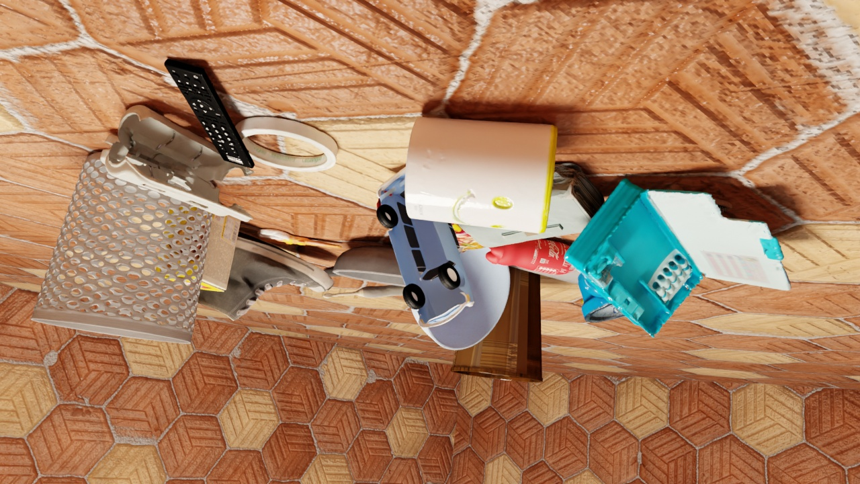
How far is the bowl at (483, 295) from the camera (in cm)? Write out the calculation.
Opposite edges: (506, 266), (438, 345)
Actual size across the view ≈ 13.8 cm
Apparent size = √((506 - 438)² + (345 - 266)²) = 104 px
Focal length ≈ 620 px
Distance from the camera = focal length · actual size / apparent size = 620 · 13.8 / 104 = 82.3 cm
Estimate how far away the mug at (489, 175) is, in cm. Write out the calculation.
Opposite edges: (405, 173), (553, 173)
Actual size across the view ≈ 11.5 cm
Apparent size = 553 - 405 = 148 px
Distance from the camera = focal length · actual size / apparent size = 620 · 11.5 / 148 = 48.2 cm
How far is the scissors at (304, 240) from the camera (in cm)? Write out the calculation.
Opposite edges: (259, 230), (340, 247)
Actual size across the view ≈ 12.3 cm
Apparent size = √((340 - 259)² + (247 - 230)²) = 83 px
Distance from the camera = focal length · actual size / apparent size = 620 · 12.3 / 83 = 91.9 cm
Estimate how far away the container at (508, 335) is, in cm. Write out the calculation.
Opposite edges: (511, 268), (511, 379)
Actual size across the view ≈ 16.4 cm
Apparent size = 379 - 268 = 111 px
Distance from the camera = focal length · actual size / apparent size = 620 · 16.4 / 111 = 91.6 cm
